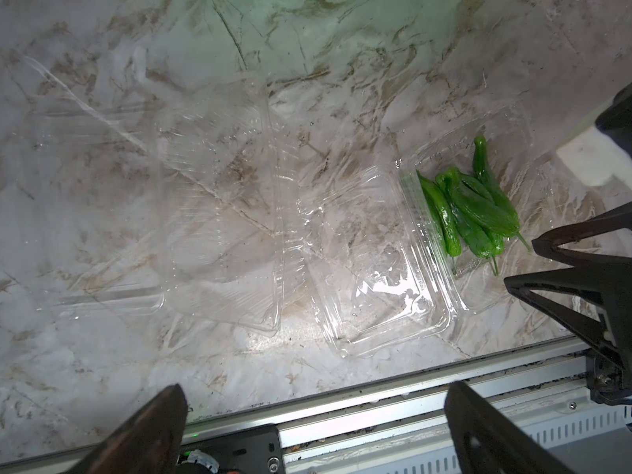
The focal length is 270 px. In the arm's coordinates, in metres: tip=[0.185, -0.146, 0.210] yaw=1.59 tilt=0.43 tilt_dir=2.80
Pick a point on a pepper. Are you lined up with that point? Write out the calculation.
Pepper: at (433, 194)
Spot straight below the gripper: (288, 280)
Gap right in the picture ≈ 0.159 m
Gap up in the picture ≈ 0.089 m
Picture right, in the arm's axes = (cos(yaw), sin(yaw)) = (cos(1.59), sin(1.59)) = (-0.019, 1.000)
Picture up, in the arm's axes = (-sin(yaw), cos(yaw)) = (-1.000, -0.019)
Move = gap right × picture right + gap up × picture up = 0.159 × (-0.019, 1.000) + 0.089 × (-1.000, -0.019) = (-0.092, 0.157) m
Target = tip + move = (0.185, -0.146) + (-0.092, 0.157) = (0.093, 0.011) m
Length of the move = √((-0.092)² + 0.157²) = 0.182 m
Lined up (within 0.02 m)? 0.182 ≥ 0.02, so no
